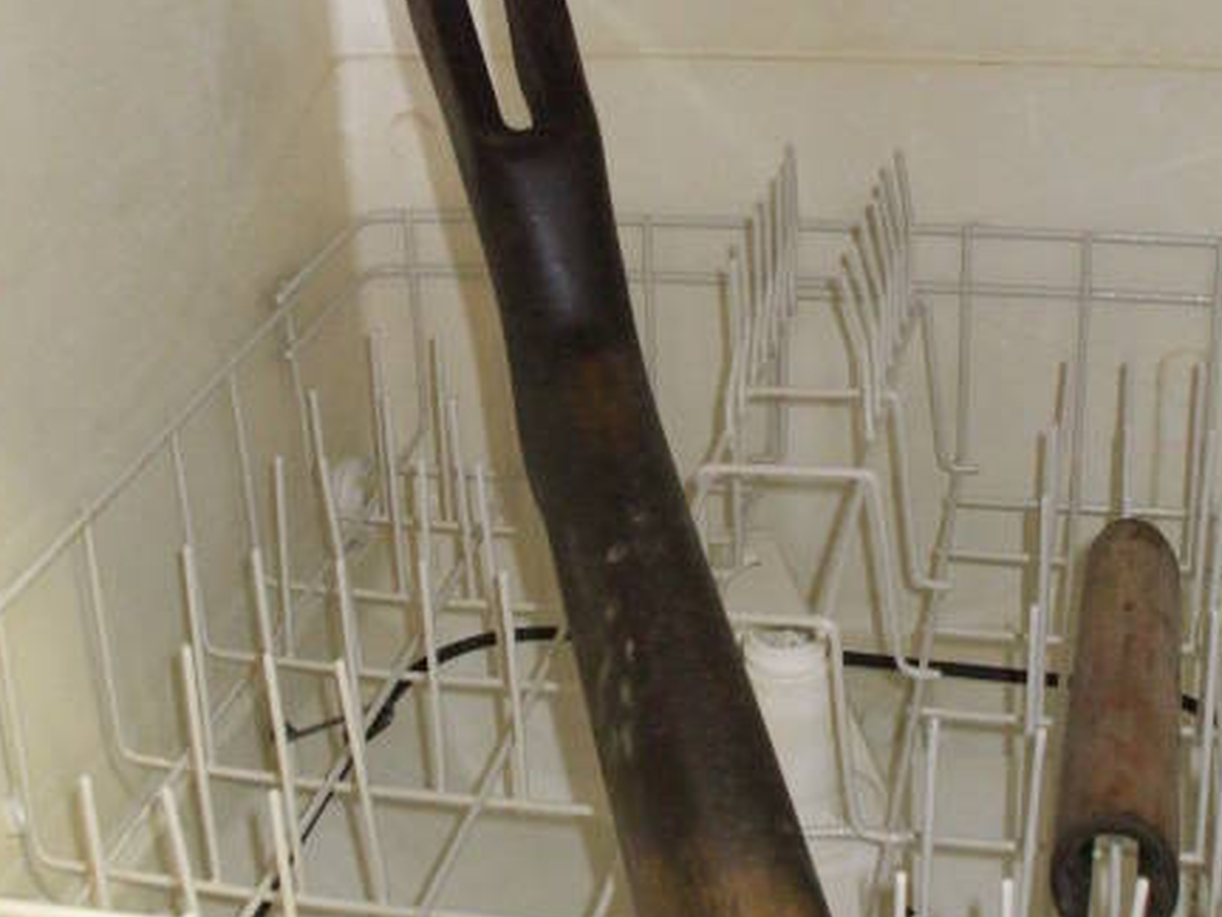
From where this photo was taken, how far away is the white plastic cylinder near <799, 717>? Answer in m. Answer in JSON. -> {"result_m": 1.25}
